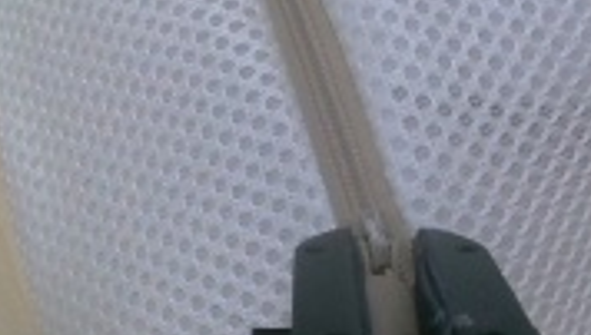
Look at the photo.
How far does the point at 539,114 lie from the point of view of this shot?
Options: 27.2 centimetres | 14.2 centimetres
14.2 centimetres

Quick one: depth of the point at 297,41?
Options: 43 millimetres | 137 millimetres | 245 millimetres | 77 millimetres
137 millimetres

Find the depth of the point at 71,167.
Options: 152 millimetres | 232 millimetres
152 millimetres

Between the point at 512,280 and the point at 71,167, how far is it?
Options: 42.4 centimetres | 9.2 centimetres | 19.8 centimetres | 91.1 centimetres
9.2 centimetres

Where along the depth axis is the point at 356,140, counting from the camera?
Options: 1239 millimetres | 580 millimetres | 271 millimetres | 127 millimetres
127 millimetres

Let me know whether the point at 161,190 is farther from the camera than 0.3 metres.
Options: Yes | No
No

